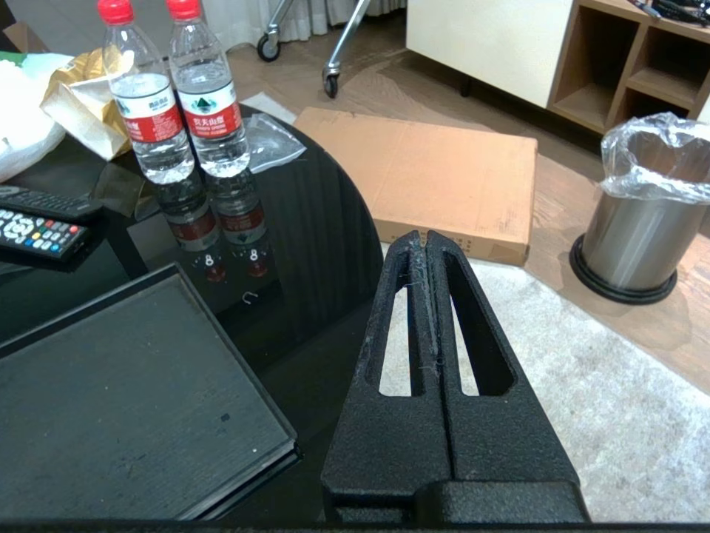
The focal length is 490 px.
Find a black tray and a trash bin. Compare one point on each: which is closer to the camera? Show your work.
Black tray: pixel (110, 419), depth ≈ 38.7 cm
Trash bin: pixel (685, 165), depth ≈ 96.6 cm
Comparison: 38.7 < 96.6
Answer: black tray
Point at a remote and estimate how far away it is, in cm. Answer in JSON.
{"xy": [44, 237], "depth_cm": 52.9}
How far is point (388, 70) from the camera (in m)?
1.904
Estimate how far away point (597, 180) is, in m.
1.376
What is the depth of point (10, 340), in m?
0.433
